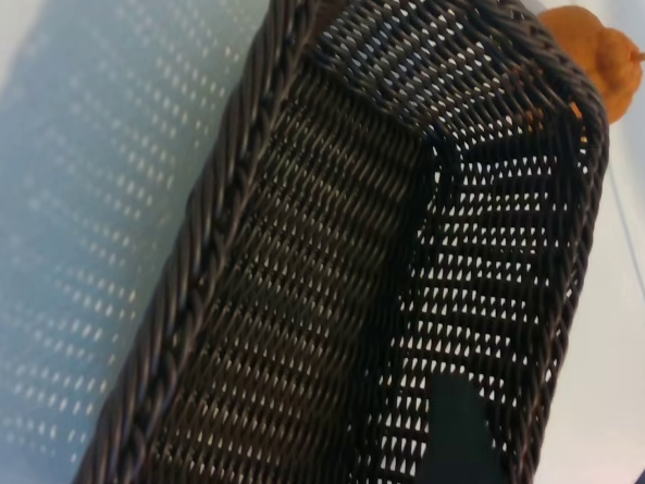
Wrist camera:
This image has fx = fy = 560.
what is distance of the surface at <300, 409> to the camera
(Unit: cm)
Its depth is about 30.6 centimetres.

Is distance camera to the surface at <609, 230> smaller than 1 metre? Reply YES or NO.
YES

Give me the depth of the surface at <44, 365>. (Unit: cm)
Estimated at 25.7 centimetres.

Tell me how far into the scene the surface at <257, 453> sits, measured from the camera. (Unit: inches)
Roughly 11.5 inches from the viewpoint.

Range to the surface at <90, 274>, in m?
0.266 metres from the camera.

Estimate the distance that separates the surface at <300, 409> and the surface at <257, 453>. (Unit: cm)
About 3.1 centimetres.

